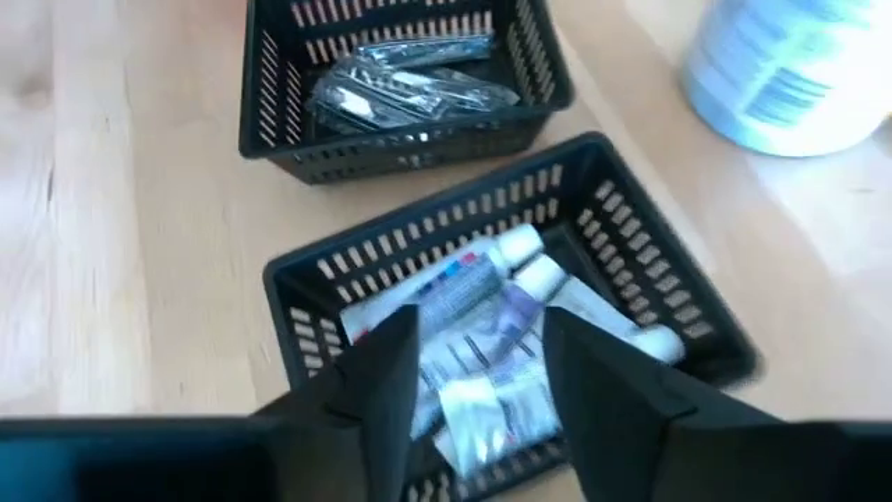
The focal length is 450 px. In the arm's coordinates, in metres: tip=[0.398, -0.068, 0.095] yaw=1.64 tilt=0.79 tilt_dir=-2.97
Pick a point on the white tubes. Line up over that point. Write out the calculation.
White tubes: pixel (537, 285)
Spot straight below the gripper: (490, 380)
Gap right in the image ≈ 0.023 m
Gap up in the image ≈ 0.042 m
Image right, in the arm's axes = (cos(yaw), sin(yaw)) = (cos(1.64), sin(1.64)) = (-0.069, 0.998)
Image up, in the arm's axes = (-sin(yaw), cos(yaw)) = (-0.998, -0.069)
Move = gap right × image right + gap up × image up = 0.023 × (-0.069, 0.998) + 0.042 × (-0.998, -0.069) = (-0.044, 0.020) m
New position = tip + move = (0.398, -0.068) + (-0.044, 0.020) = (0.354, -0.048) m
Distance to move = √((-0.044)² + 0.020²) = 0.048 m
Lined up to begin with (within 0.02 m)? 0.048 ≥ 0.02, so no
